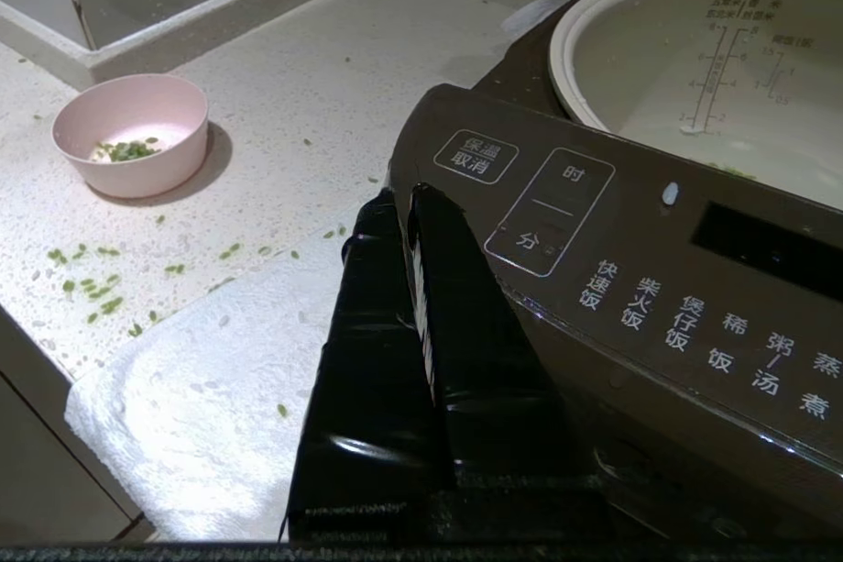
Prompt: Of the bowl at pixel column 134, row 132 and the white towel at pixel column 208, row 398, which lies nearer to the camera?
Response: The white towel, I think.

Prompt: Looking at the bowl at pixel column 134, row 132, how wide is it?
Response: I'd say 11.9 centimetres.

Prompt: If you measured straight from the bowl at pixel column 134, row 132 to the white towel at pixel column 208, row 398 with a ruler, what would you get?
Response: I'd say 27.3 centimetres.

